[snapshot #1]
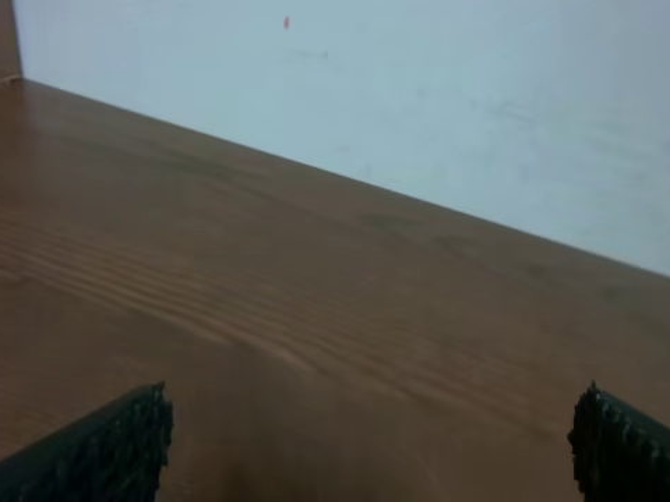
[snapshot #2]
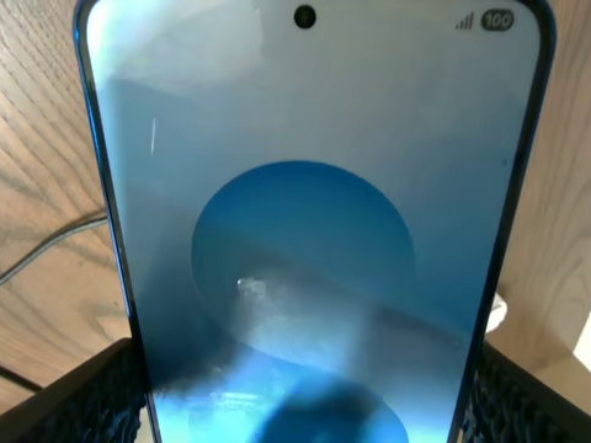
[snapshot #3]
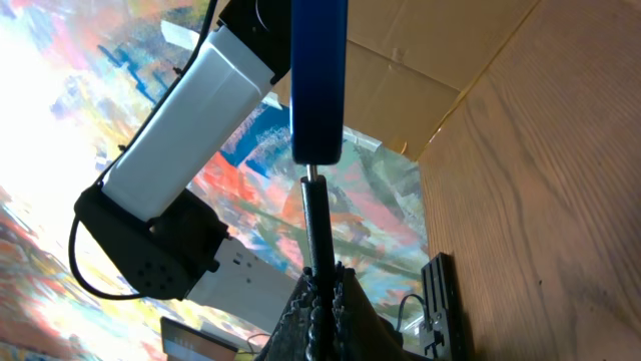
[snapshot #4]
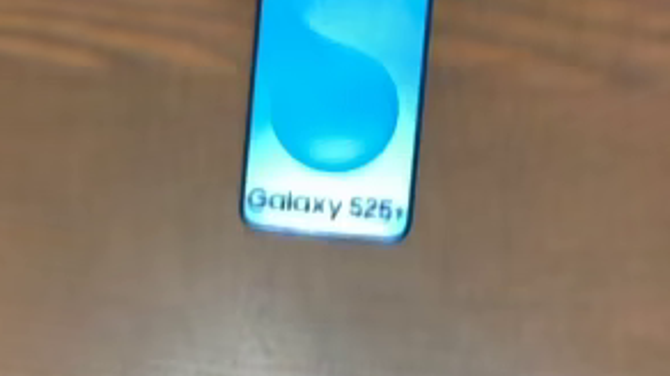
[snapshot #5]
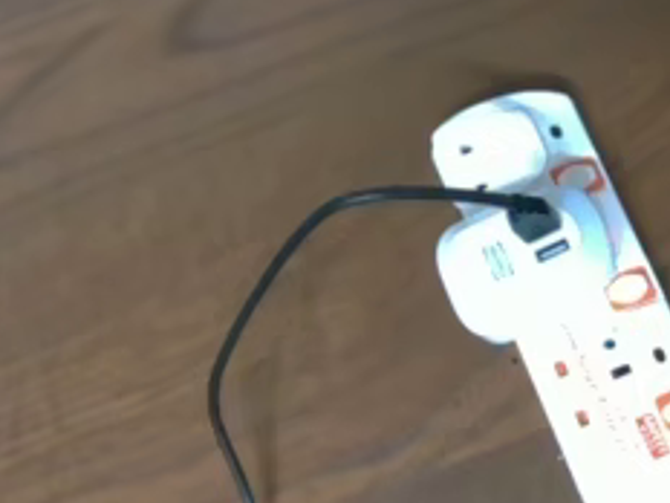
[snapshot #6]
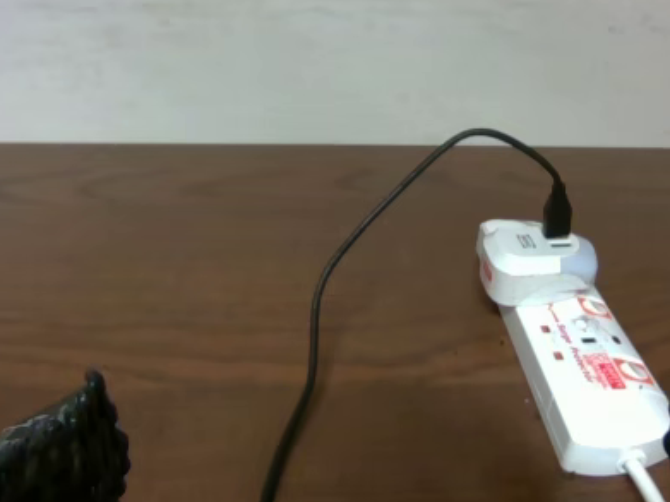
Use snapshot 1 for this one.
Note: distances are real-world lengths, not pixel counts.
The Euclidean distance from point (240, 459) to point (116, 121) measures 20 in.
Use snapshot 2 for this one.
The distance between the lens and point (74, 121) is 9 in.
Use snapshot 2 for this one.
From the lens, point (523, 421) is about 3 in away.
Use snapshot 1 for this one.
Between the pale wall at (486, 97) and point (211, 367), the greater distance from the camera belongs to the pale wall at (486, 97).
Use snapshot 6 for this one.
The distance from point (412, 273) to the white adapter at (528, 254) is 4 in.
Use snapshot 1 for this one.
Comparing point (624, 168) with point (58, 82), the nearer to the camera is point (624, 168).
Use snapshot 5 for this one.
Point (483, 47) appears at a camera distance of 18 in.
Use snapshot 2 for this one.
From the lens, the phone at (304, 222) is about 3 in away.
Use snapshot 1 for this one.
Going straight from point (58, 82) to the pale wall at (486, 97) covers 23 in.
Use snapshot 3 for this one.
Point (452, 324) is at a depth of 18 in.
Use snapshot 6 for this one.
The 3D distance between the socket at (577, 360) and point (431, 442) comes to 4 in.
